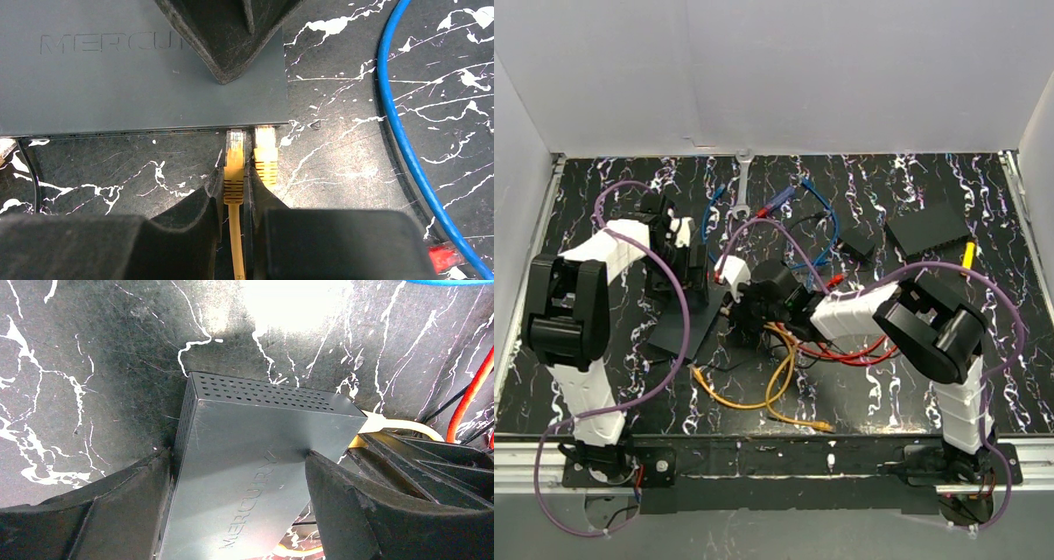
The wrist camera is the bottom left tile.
From the fingertips, the distance to the switch at pixel (256, 425) comes to 3.2 cm.
